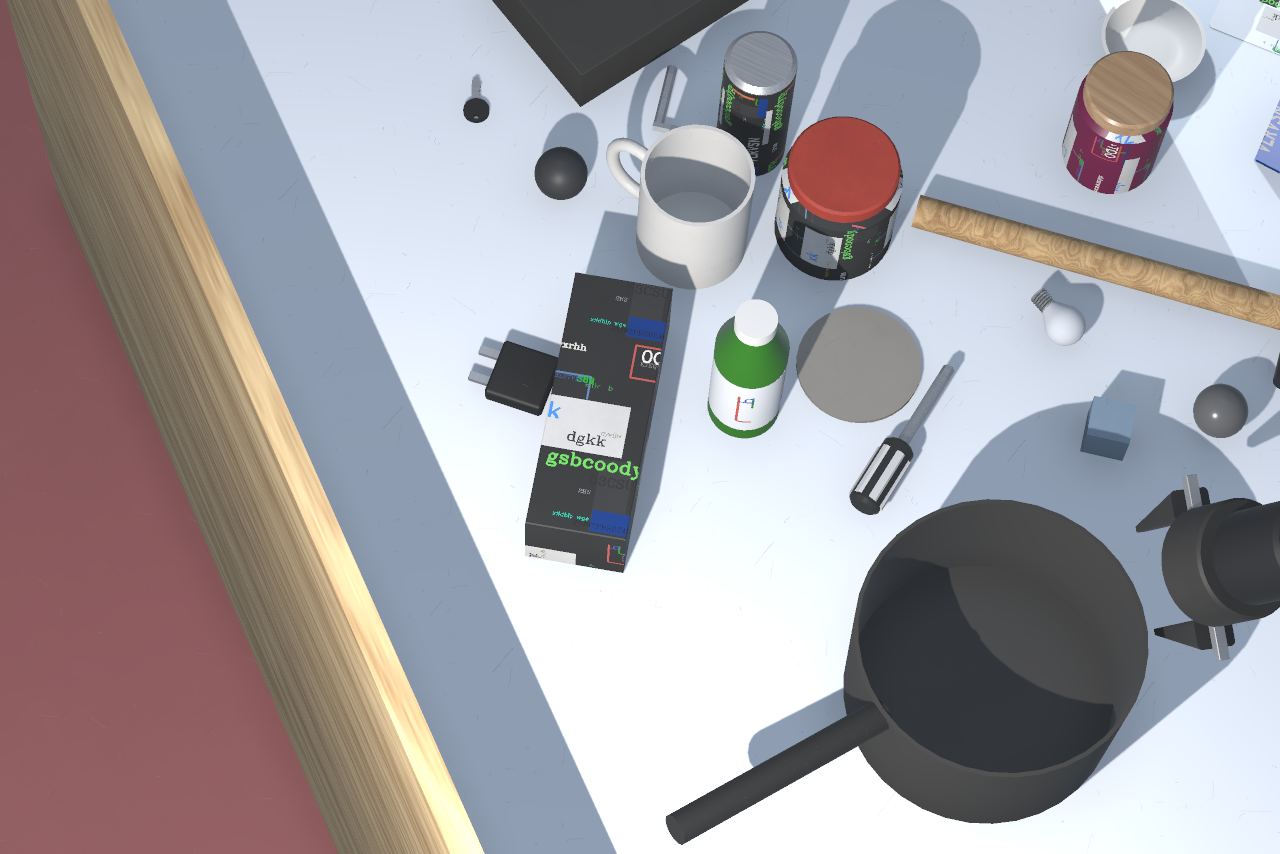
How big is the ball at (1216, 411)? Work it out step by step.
Physical size ~ 3.9 cm
Endpoints: (1193, 411), (1247, 411)
Size in pixels = 1247 - 1193 = 54 px
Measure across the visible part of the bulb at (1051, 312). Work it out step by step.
Physical size ~ 4.8 cm
Endpoints: (1034, 294), (1078, 339)
Size in pixels = sqrt((1078 - 1034)**2 + (339 - 294)**2) = 63 px
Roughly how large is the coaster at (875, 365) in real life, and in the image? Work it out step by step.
Physical size ~ 9.1 cm
Endpoints: (796, 365), (920, 365)
Size in pixels = 920 - 796 = 124 px
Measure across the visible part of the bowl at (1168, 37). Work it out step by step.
Physical size ~ 7.9 cm
Endpoints: (1108, 13), (1204, 52)
Size in pixels = sqrt((1204 - 1108)**2 + (52 - 13)**2) = 104 px
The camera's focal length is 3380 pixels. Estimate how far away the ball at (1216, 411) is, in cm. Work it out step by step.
Depth = focal length * physical size / size in pixels = 3380 * 3.9 / 54 = 244.1 cm
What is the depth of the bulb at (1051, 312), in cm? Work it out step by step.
Depth = focal length * physical size / size in pixels = 3380 * 4.8 / 63 = 257.5 cm
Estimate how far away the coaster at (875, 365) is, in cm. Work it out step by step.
Depth = focal length * physical size / size in pixels = 3380 * 9.1 / 124 = 248.0 cm
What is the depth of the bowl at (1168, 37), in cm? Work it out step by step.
Depth = focal length * physical size / size in pixels = 3380 * 7.9 / 104 = 256.8 cm
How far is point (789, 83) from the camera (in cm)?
243.4
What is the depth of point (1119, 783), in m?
2.367
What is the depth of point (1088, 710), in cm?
238.3
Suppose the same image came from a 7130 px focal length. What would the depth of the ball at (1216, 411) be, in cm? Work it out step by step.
Depth = focal length * physical size / size in pixels = 7130 * 3.9 / 54 = 514.9 cm
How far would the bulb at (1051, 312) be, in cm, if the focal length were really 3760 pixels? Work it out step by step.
Depth = focal length * physical size / size in pixels = 3760 * 4.8 / 63 = 286.5 cm
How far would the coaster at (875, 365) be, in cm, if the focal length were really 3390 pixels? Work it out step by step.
Depth = focal length * physical size / size in pixels = 3390 * 9.1 / 124 = 248.8 cm
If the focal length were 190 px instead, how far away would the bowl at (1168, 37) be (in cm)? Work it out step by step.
Depth = focal length * physical size / size in pixels = 190 * 7.9 / 104 = 14.4 cm
